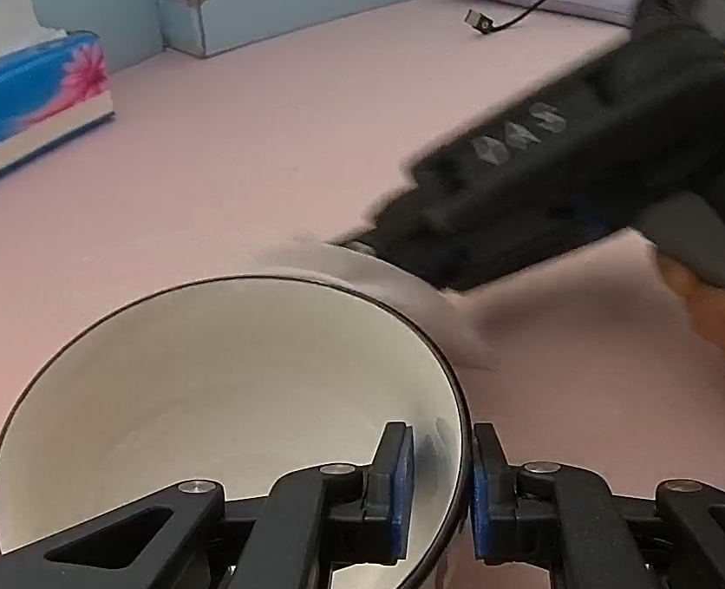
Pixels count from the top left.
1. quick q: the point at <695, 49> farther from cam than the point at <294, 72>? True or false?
False.
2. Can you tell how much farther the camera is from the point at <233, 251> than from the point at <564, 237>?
Approximately 0.074 m.
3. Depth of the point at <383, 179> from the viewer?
Approximately 0.323 m.
